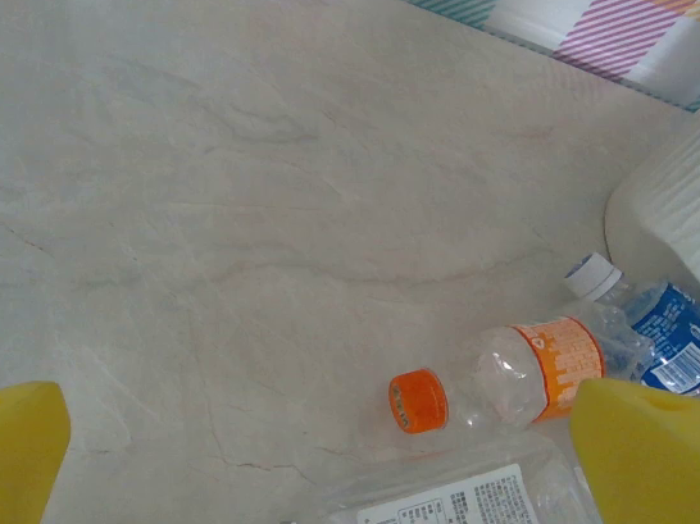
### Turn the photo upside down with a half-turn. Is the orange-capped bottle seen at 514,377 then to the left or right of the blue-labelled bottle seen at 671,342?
right

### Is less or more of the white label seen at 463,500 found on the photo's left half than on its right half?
less

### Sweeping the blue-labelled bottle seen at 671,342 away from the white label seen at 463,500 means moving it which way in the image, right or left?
right

